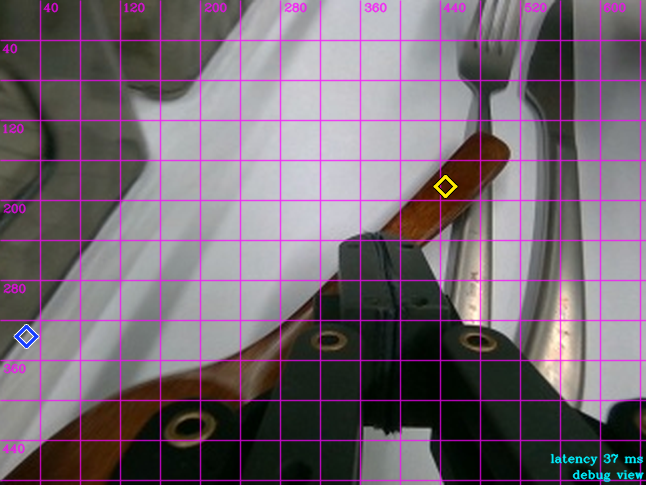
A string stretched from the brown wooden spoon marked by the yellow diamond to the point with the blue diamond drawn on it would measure 12.4 centimeters.
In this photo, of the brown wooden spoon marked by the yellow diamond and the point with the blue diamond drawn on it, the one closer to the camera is the point with the blue diamond drawn on it.
